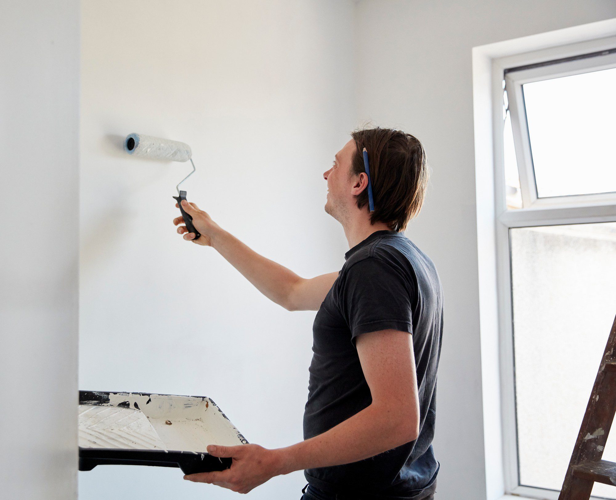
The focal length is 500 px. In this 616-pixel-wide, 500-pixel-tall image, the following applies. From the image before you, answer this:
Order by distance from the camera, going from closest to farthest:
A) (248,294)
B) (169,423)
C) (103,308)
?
1. (169,423)
2. (103,308)
3. (248,294)

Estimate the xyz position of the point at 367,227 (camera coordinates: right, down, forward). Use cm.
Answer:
(13, -5, 114)

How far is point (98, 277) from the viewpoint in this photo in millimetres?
1211

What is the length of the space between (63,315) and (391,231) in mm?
716

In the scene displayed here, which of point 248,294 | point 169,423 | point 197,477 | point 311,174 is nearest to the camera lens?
point 197,477

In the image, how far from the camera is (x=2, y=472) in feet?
1.54

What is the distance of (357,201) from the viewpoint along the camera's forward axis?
1.15 m

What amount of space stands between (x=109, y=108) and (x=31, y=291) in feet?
2.87

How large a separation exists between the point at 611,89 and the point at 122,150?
78.1 inches

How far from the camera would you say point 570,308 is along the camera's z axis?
83.8 inches

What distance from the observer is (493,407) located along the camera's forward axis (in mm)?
2115

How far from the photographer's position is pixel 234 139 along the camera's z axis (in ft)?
5.35

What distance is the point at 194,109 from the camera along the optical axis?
1.48 metres

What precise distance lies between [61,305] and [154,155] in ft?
2.71

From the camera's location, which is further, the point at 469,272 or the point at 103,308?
the point at 469,272

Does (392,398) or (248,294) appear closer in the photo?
(392,398)

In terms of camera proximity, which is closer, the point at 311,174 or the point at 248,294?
the point at 248,294

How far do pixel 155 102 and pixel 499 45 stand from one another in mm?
1474

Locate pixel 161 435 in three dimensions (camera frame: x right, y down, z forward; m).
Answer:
(-0.27, 0.35, 0.94)

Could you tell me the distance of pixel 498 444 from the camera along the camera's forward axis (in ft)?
7.03

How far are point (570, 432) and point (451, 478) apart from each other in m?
0.54

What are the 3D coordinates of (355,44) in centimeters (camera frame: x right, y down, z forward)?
(23, -97, 238)

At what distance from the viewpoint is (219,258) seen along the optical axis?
156cm
